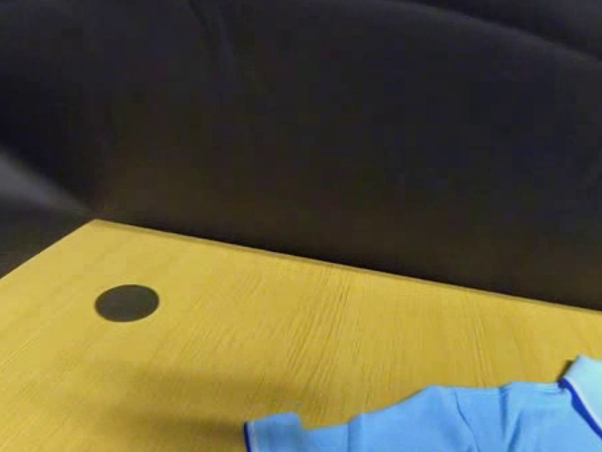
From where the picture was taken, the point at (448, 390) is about 0.257 meters away.
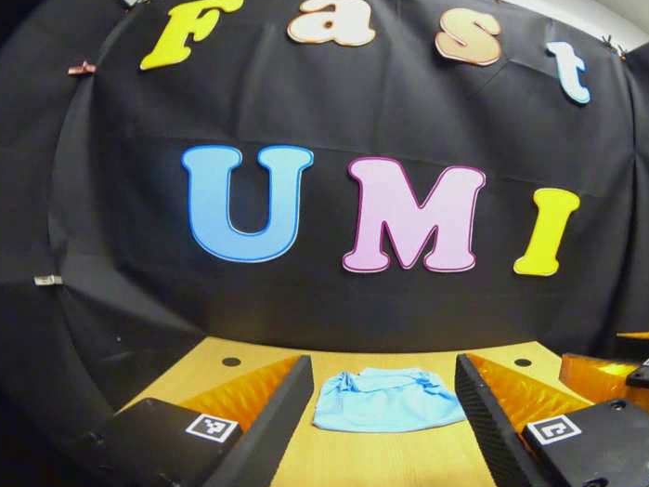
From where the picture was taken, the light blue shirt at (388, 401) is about 0.582 meters away.
